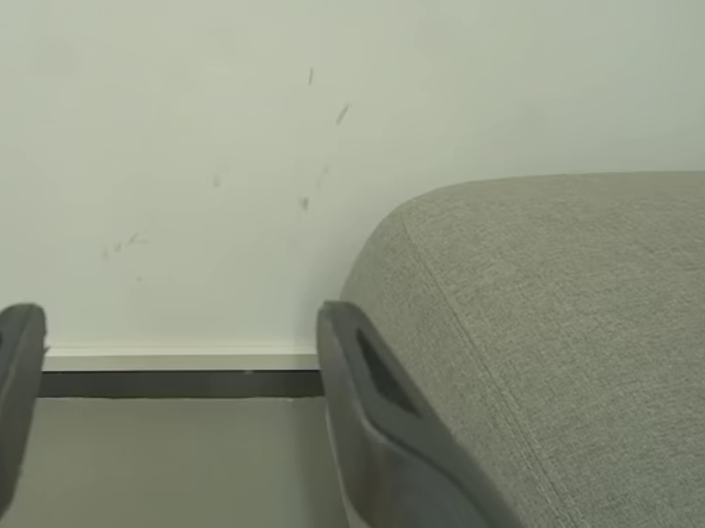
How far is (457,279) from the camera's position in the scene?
442mm

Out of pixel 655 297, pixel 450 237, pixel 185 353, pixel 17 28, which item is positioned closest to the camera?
pixel 655 297

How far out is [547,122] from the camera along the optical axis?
2.255 feet

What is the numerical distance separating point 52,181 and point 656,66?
1.849ft

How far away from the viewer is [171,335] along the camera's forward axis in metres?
0.732

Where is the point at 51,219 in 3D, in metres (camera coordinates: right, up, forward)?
(-0.300, 0.048, 0.649)

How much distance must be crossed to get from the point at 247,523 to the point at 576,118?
19.23 inches

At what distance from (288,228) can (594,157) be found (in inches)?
11.64

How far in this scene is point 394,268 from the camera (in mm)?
498

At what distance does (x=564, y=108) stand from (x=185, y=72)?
347mm

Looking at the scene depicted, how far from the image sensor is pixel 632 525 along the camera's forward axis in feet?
0.936

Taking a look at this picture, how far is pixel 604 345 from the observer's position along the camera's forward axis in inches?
14.47

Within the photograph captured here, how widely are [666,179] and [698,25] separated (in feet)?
0.672

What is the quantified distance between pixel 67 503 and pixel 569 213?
1.694 feet

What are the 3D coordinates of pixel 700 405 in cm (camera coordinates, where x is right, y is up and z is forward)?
(14.9, -6.2, 32.7)

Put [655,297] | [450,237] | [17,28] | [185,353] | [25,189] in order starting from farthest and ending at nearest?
1. [185,353]
2. [25,189]
3. [17,28]
4. [450,237]
5. [655,297]

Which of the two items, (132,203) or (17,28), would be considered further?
(132,203)

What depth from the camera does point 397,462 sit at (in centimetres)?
8.1

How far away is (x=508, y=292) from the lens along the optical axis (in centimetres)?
41.7

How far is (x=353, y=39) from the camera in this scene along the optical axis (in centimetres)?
62.2

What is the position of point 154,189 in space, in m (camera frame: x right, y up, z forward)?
(-0.192, 0.075, 0.654)

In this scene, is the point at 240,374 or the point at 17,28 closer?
the point at 17,28

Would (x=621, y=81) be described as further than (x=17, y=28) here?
Yes
